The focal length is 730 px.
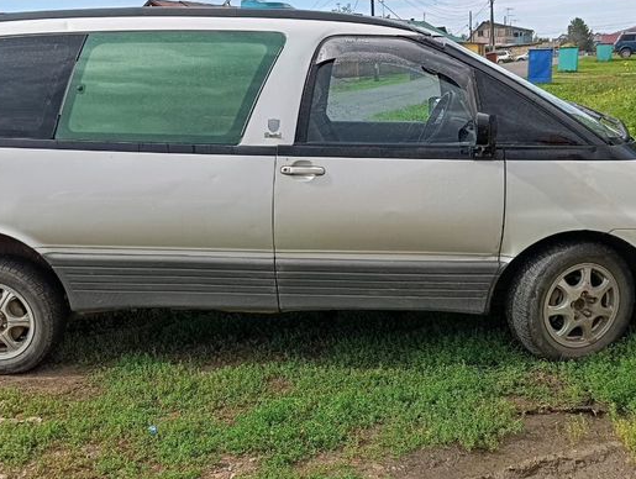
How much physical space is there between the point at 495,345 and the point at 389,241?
0.93 meters

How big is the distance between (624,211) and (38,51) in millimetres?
3223

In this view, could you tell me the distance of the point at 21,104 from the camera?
12.9 ft

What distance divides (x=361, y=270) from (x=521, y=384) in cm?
100

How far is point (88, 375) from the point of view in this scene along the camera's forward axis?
13.3ft

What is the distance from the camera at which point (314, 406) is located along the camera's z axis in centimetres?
356

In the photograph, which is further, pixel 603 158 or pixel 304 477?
pixel 603 158

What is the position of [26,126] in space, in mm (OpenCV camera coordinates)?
(-1564, -607, 3904)

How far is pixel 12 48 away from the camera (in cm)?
398

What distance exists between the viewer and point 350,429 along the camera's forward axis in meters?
3.36

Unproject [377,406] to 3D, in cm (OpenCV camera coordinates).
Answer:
(29, 81, 353)

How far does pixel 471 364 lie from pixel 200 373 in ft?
4.83

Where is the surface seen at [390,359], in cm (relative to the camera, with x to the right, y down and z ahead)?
(40, 67, 406)

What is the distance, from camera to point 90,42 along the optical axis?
3954mm

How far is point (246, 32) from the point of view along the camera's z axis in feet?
12.8

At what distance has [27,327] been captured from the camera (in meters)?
4.10

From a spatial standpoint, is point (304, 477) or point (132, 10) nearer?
point (304, 477)

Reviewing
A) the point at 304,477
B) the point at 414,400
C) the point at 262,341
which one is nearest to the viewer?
the point at 304,477

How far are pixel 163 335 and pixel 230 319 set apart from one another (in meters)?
0.45

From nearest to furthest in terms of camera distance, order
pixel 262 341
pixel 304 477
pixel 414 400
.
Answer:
pixel 304 477, pixel 414 400, pixel 262 341

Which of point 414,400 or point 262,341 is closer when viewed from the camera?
point 414,400

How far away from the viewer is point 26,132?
3894 mm

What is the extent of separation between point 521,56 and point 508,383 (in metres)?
68.4
